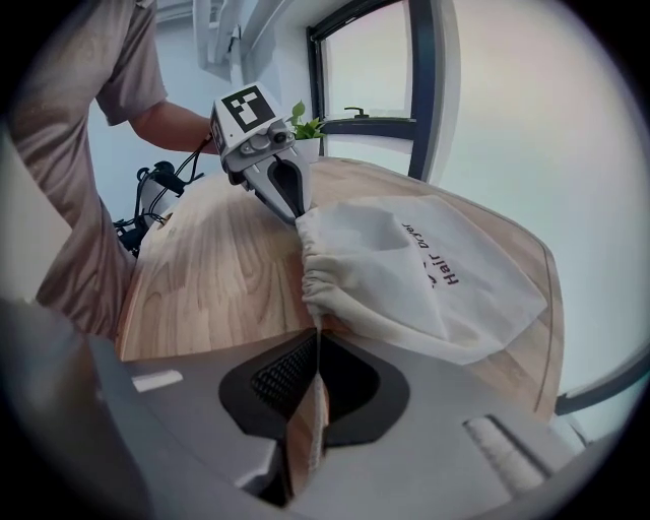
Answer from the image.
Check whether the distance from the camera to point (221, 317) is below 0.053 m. No
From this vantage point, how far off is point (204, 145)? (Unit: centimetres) 18.2 cm, roughly.
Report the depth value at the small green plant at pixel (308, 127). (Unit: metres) The small green plant at pixel (308, 127) sits about 0.472 m away.
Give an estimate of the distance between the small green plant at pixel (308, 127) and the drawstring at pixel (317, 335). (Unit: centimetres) They're about 65.5 cm apart.
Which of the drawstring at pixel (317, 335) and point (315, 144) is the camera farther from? Point (315, 144) is further.
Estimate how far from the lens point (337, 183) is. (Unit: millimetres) Around 368 mm.
